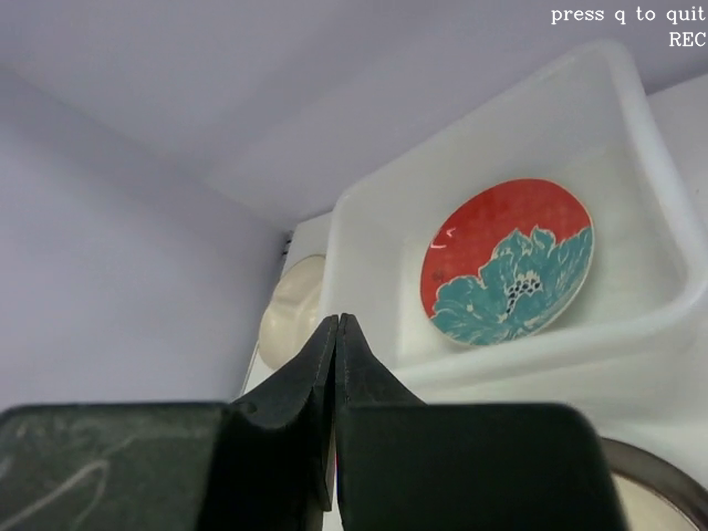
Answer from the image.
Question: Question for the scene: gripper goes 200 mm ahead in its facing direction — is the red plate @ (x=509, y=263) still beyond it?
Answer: Yes

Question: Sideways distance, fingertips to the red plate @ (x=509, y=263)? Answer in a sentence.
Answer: Lining my fingers up with the red plate @ (x=509, y=263) takes a sideways move of 180 mm to the right.

